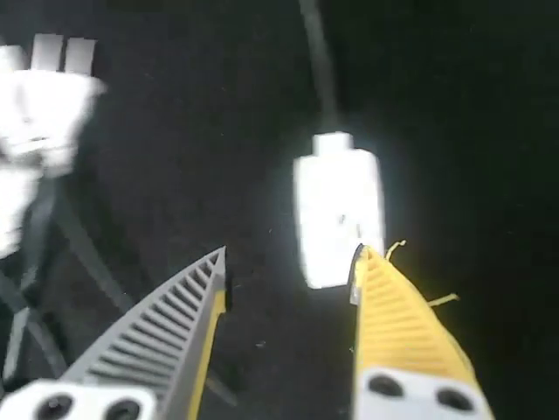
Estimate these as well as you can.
Quick check: width of the white socket at (338, 210)? 3.8 centimeters
How long is the white socket at (338, 210), as best you can tell? 6.5 centimeters
